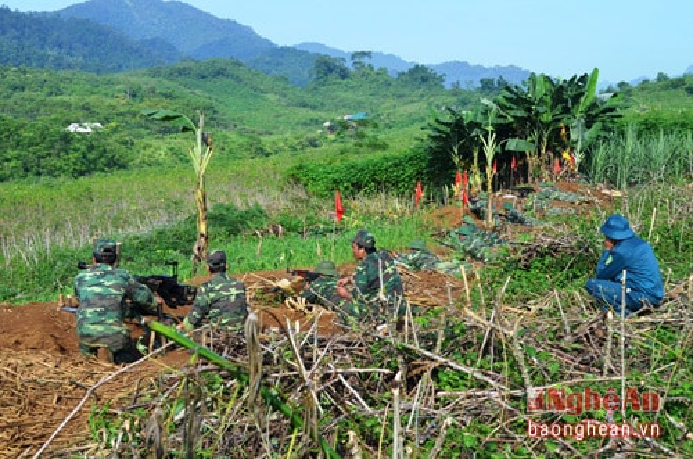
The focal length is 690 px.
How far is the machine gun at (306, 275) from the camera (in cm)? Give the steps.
Edge pixels: (290, 271), (318, 277)
True span ≈ 33.9 cm
Apparent span = sqrt((318 - 290)^2 + (277 - 271)^2) = 29 px
Depth = focal length * true span / apparent span = 690 * 33.9 / 29 = 806.6 cm
